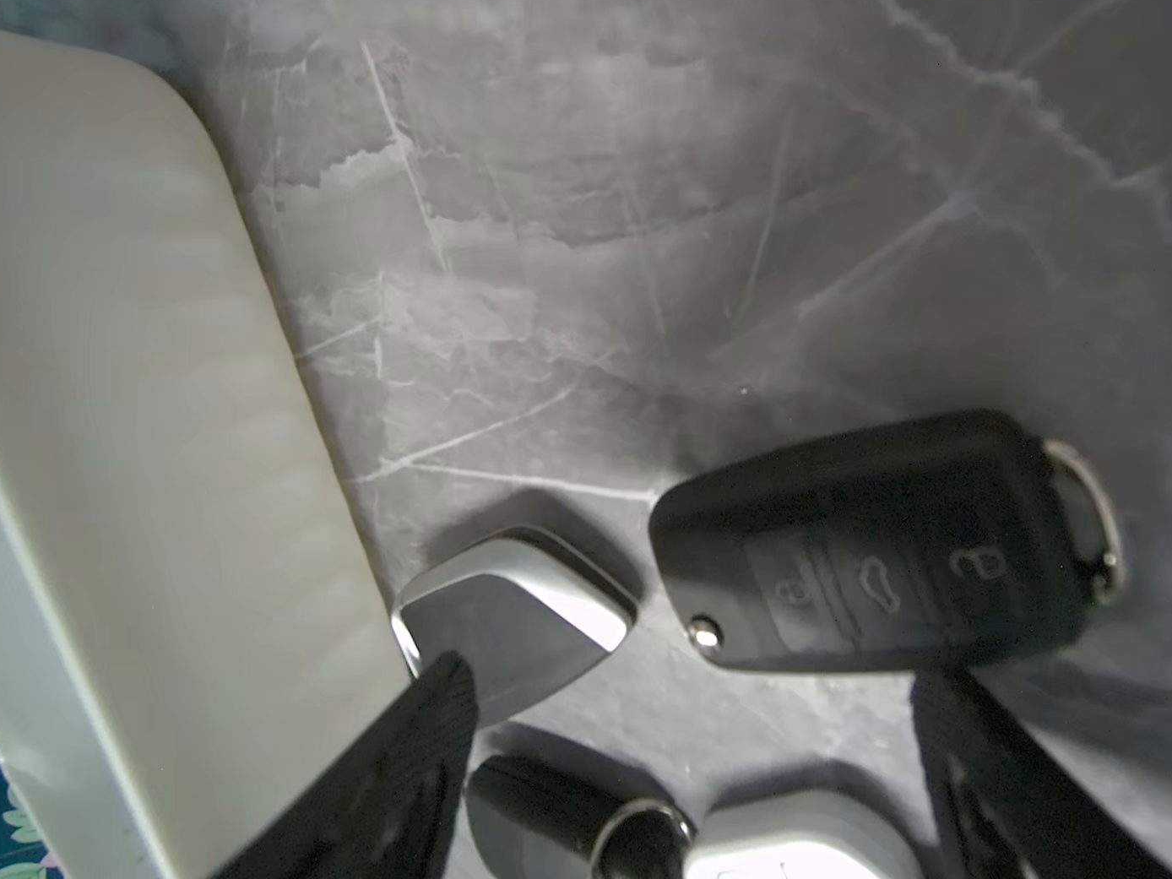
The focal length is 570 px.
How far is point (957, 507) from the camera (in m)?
0.078
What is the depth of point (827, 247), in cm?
9.0
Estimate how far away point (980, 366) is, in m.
0.084
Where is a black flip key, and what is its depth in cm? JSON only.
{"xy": [884, 541], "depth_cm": 8.3}
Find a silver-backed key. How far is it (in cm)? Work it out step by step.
Location: (515, 621)
Edge pixels: (470, 543), (561, 688)
Size in pixels = sqrt((561 - 470)**2 + (688 - 543)**2) = 171 px
Physical size ~ 3.7 cm
Depth = focal length * physical size / size in pixels = 570 * 3.7 / 171 = 12.3 cm
